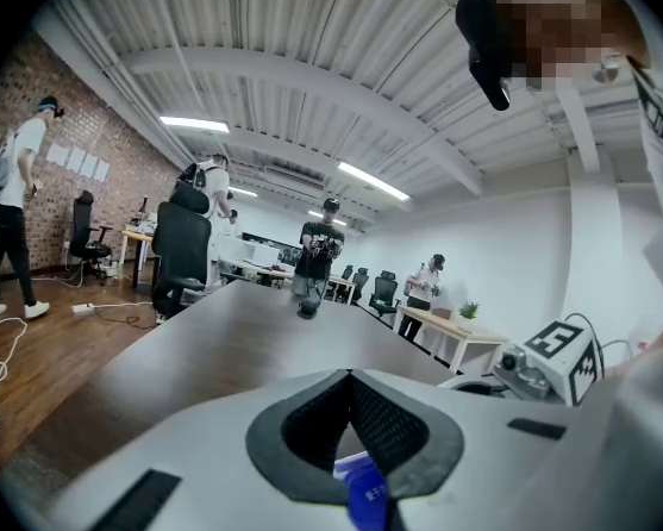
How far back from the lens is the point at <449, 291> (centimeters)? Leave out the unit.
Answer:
242.6
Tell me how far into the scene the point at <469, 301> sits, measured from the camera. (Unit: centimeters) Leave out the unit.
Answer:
205.5
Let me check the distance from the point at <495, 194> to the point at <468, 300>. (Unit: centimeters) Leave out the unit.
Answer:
159.0
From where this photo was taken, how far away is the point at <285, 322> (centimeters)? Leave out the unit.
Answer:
56.7
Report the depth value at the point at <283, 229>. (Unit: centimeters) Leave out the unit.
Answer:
533.4
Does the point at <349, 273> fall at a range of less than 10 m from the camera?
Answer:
yes
